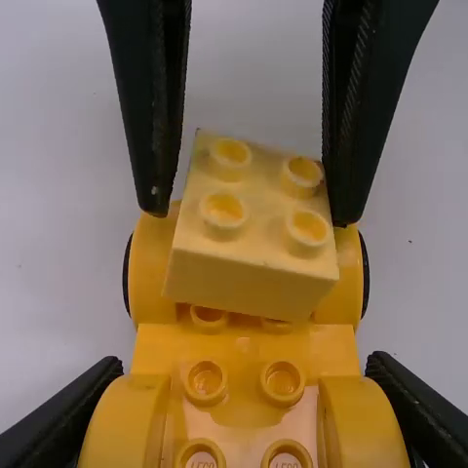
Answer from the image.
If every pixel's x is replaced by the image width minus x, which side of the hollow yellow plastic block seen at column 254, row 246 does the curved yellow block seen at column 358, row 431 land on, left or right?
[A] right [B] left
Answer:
B
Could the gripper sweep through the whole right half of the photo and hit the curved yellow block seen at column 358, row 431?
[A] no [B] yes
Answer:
B
